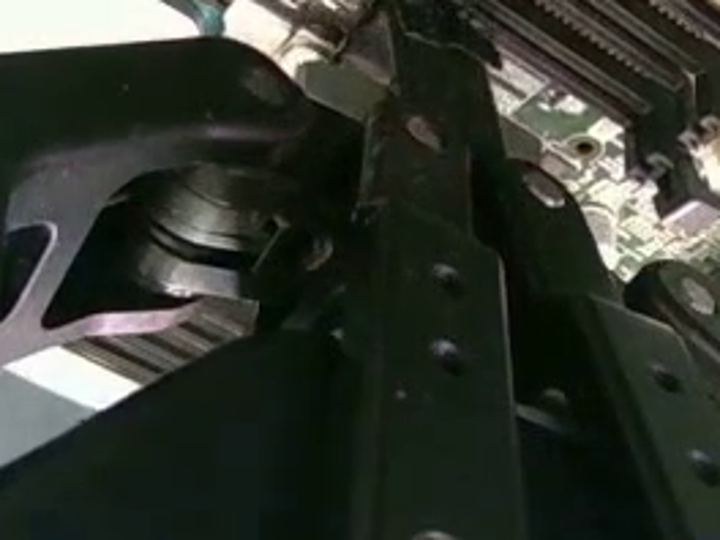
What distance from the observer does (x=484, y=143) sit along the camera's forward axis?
0.125 meters

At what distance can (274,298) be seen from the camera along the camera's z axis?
4.45 inches

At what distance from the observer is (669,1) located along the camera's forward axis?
0.139m

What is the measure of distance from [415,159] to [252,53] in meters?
0.021

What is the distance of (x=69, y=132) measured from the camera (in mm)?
89

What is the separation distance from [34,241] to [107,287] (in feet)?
0.043

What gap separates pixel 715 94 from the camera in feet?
0.477

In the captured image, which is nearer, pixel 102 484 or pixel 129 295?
pixel 102 484

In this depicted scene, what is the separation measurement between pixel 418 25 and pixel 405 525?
0.086m

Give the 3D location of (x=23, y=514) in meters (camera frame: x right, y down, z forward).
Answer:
(-0.020, 0.014, 0.065)

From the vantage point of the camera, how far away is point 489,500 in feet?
0.240

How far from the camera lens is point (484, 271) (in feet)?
0.312

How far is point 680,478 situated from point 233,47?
6.3 cm

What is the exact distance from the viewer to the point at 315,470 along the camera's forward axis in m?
0.077

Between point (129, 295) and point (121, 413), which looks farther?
point (129, 295)

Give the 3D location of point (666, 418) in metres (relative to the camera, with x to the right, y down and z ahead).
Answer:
(0.024, 0.011, 0.087)

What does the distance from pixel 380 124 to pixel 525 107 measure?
53 millimetres

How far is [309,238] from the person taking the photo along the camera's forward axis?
0.112 meters

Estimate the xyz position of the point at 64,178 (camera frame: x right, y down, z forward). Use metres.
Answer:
(-0.024, -0.008, 0.089)
